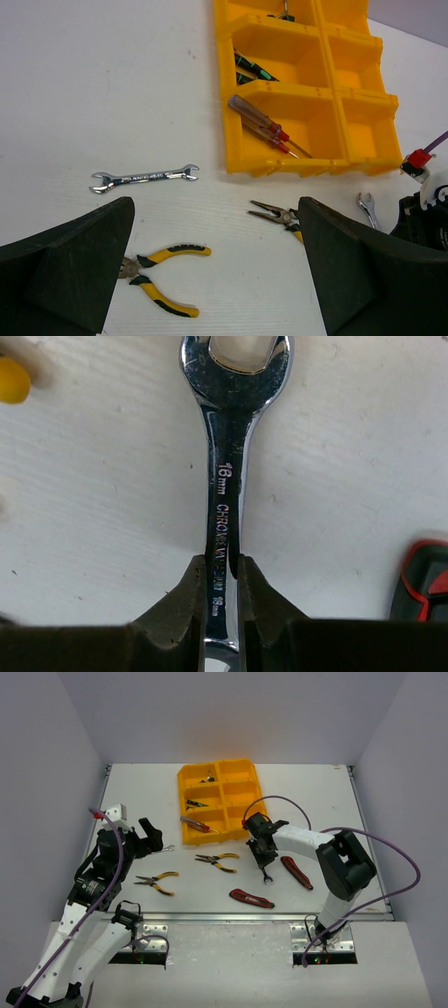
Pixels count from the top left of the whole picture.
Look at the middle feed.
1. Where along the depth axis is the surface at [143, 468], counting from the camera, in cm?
13cm
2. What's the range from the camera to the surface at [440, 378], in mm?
117mm
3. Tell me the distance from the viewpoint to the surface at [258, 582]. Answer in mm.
110mm
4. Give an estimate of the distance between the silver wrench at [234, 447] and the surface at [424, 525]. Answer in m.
0.09m
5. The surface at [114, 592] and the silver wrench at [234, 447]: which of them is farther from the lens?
the surface at [114, 592]
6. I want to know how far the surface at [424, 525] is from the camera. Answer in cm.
15cm
